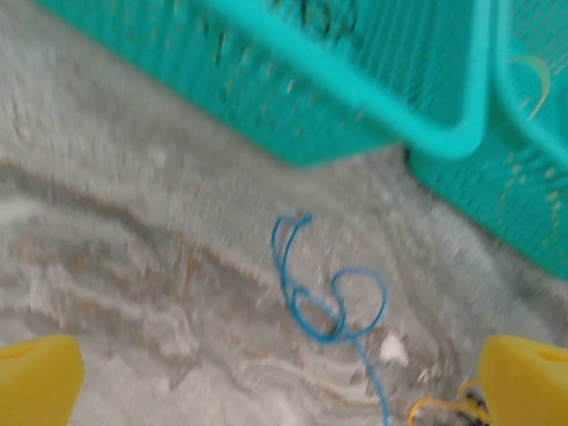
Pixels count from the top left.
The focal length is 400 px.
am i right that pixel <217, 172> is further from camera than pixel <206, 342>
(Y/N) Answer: Y
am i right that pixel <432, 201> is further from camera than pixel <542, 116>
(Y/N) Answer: N
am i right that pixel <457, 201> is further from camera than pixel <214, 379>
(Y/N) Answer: Y
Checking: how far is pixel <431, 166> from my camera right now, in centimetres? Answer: 28.7
